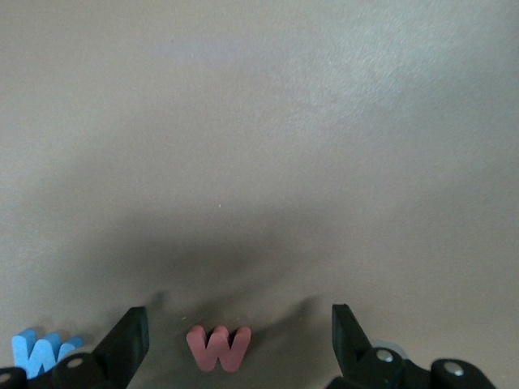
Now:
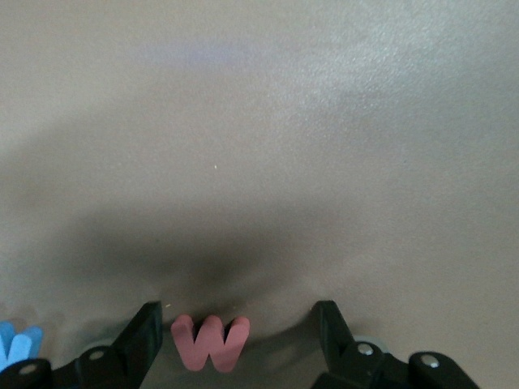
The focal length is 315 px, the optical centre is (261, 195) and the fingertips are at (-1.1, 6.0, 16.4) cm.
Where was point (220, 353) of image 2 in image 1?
[227, 356]
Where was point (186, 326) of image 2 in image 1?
[199, 335]
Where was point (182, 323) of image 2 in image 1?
[195, 333]
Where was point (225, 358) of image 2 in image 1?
[231, 360]
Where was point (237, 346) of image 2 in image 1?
[241, 350]
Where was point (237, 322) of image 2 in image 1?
[240, 330]
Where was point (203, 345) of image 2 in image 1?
[213, 350]
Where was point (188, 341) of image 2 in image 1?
[201, 347]
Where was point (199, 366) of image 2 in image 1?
[210, 367]
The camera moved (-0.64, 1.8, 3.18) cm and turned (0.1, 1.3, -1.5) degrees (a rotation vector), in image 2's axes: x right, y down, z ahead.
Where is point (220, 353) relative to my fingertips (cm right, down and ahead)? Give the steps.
Match in image 1: (227, 356)
Lens distortion: small
Without the rotation = (227, 356) rotated by (-0.1, -1.3, 1.5) degrees = (215, 356)
Shift in x = 215 − 220 = -5 px, too small to triangulate
Estimated depth ≈ 14.4 cm
Right of the camera = (x − centre x) × depth ÷ focal length = (220 − 261) × 14.4 ÷ 315 = -1.9 cm
Down from the camera = (y − centre y) × depth ÷ focal length = (353 − 195) × 14.4 ÷ 315 = 7.2 cm
Offset = (right, down, depth) − fingertips = (-1.9, 7.2, 14.4) − (-1.1, 6.0, 16.4) = (-0.8, 1.2, -2.0) cm
Between the fingers? maybe
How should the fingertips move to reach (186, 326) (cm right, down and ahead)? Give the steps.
Match in image 1: (199, 335)
Lens distortion: small
Without the rotation = (199, 335) rotated by (-0.1, -1.3, 1.5) degrees = (188, 335)
Shift in y = 335 − 326 = 9 px, too small to triangulate
Estimated depth ≈ 14.4 cm
Right of the camera = (x − centre x) × depth ÷ focal length = (186 − 261) × 14.4 ÷ 315 = -3.4 cm
Down from the camera = (y − centre y) × depth ÷ focal length = (326 − 195) × 14.4 ÷ 315 = 6.0 cm
Offset = (right, down, depth) − fingertips = (-3.4, 6.0, 14.4) − (-1.1, 6.0, 16.4) = (-2.3, 0.0, -2.0) cm
Between the fingers? maybe
